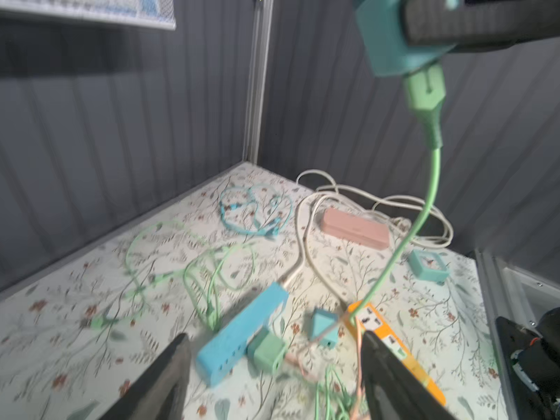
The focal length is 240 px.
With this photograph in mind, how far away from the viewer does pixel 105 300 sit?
1.211 feet

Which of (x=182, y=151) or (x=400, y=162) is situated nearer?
(x=182, y=151)

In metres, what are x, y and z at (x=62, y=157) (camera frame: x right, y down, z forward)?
(-0.357, -0.081, 0.375)

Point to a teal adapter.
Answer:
(385,39)

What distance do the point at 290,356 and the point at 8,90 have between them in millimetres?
513

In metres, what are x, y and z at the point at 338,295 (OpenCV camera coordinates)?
(0.111, 0.151, 0.449)

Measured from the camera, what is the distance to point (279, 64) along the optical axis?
68.4cm

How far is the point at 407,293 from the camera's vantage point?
489 millimetres

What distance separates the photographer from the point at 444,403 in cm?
31.7

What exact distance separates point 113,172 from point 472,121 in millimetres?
772

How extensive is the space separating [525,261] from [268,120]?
0.781 meters

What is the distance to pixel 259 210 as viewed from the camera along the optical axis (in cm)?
61.5

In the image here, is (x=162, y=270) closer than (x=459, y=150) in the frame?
Yes

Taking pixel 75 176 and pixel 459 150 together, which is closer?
pixel 75 176

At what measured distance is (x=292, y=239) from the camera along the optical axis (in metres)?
0.556

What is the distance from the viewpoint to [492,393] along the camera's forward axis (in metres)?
0.367

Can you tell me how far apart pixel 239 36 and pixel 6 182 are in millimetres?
565

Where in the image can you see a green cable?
(428, 196)

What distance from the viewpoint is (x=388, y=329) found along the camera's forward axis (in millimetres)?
384
